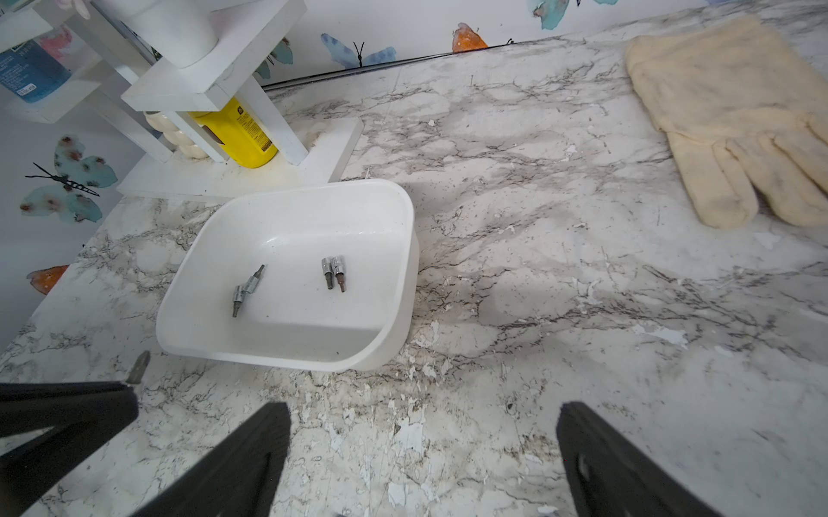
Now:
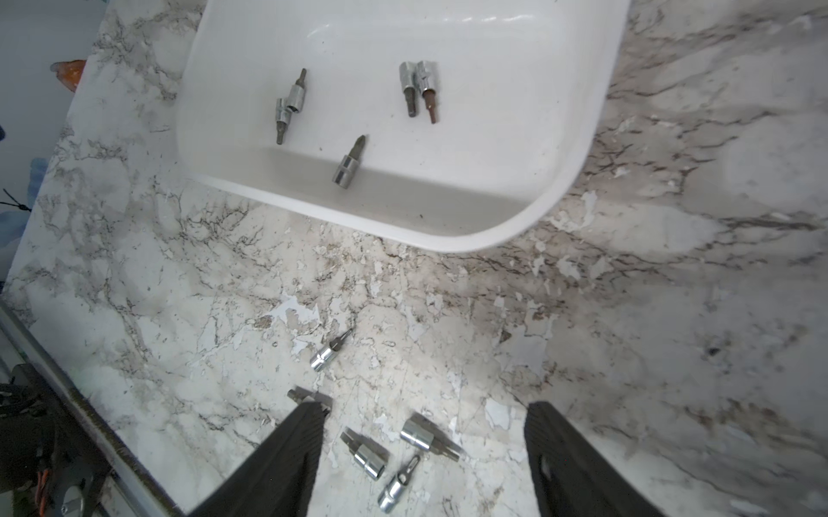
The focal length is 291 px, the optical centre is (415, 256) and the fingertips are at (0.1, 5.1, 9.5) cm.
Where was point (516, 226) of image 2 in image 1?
[376, 344]
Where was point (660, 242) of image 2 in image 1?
[473, 344]
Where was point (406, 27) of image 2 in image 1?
[326, 237]
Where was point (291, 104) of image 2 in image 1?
[245, 289]
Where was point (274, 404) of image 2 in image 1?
out of view
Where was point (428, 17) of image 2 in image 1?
[338, 231]
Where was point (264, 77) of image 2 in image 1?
[227, 272]
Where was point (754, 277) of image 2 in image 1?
[518, 356]
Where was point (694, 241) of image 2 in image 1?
[489, 341]
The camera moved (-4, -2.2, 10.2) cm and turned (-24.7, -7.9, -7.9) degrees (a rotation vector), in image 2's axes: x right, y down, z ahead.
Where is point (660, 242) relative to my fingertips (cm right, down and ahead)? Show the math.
Same point in image 1: (473, 344)
Lens distortion: small
Without the rotation = (473, 344) rotated by (24.7, 7.9, 7.9) degrees = (509, 227)
Disparity in x = 509 − 660 = -151 px
Pixels from centre = 509 − 415 = 94 px
Depth = (focal length × move right − pixels from centre × move ahead) / disparity = (291 × (-4) − 94 × 10.2) / (-151) = (-1164 − 958.8) / (-151) = -2122.8 / (-151) = 14.1 cm
Right of the camera = (x − centre x) × depth / focal length = (660 − 415) × 14.1 / 291 = 11.9 cm
Down from the camera = (y − centre y) × depth / focal length = (242 − 256) × 14.1 / 291 = -0.7 cm
From the fingertips = (right, down, depth) − fingertips = (11.9, -0.7, 14.1) − (0.1, 5.1, 9.5) = (11.8, -5.8, 4.6) cm
Is that point where the fingertips would close? no
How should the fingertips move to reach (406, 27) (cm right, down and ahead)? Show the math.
Same point in image 1: (326, 237)
Lens distortion: small, but non-square pixels can throw off triangulation
Estimated depth ≈ 20.6 cm
Right of the camera ≈ -0.7 cm
Down from the camera ≈ -15.2 cm
From the fingertips = (right, down, depth) − fingertips = (-0.7, -15.2, 20.6) − (0.1, 5.1, 9.5) = (-0.8, -20.3, 11.1) cm
Is that point where the fingertips would close? no
